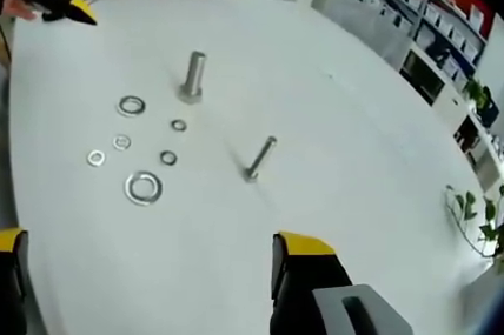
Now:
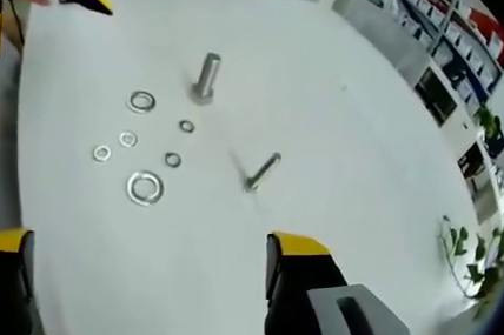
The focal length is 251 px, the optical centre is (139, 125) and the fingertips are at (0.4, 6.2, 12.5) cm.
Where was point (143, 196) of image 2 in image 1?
[141, 196]
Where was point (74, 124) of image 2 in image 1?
[66, 131]
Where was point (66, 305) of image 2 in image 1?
[66, 307]
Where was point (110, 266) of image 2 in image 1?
[113, 269]
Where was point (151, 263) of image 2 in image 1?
[156, 263]
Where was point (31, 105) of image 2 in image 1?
[22, 117]
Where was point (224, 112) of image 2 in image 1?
[215, 108]
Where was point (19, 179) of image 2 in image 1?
[14, 189]
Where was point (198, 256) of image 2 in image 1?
[204, 251]
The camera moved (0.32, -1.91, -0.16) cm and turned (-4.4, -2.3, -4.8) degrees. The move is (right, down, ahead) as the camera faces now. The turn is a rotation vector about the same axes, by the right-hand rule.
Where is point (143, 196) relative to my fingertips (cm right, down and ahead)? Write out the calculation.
Same point in image 1: (141, 196)
Lens distortion: small
Without the rotation = (141, 196) rotated by (4.4, 2.3, 4.8) degrees = (146, 176)
Shift in y = 176 - 196 = -20 px
Pixels from centre = 176 - 125 = 51 px
Depth = (focal length · move down - pixels from centre · move ahead) / shift = (251 · (-1.91) - 51 · (-0.16)) / (-20) = (-479.41 - (-8.16)) / (-20) = -471.25 / (-20) = 23.6 cm
Right of the camera ≈ 0.4 cm
Down from the camera ≈ 6.9 cm
From the fingertips = (right, down, depth) - fingertips = (0.4, 6.9, 23.6) - (0.4, 6.2, 12.5) = (0.0, 0.7, 11.1) cm
Between the fingers? no
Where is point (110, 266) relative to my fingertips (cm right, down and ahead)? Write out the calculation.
Same point in image 1: (113, 269)
Lens distortion: large, but it mostly cancels out here
Without the rotation = (113, 269) rotated by (4.4, 2.3, 4.8) degrees = (113, 242)
Shift in y = 242 - 266 = -24 px
Pixels from centre = 242 - 125 = 117 px
Depth = (focal length · move down - pixels from centre · move ahead) / shift = (251 · (-1.91) - 117 · (-0.16)) / (-24) = (-479.41 - (-18.72)) / (-24) = -460.69 / (-24) = 19.2 cm
Right of the camera ≈ -2.5 cm
Down from the camera ≈ 12.2 cm
From the fingertips = (right, down, depth) - fingertips = (-2.5, 12.2, 19.2) - (0.4, 6.2, 12.5) = (-2.9, 6.0, 6.7) cm
Between the fingers? no
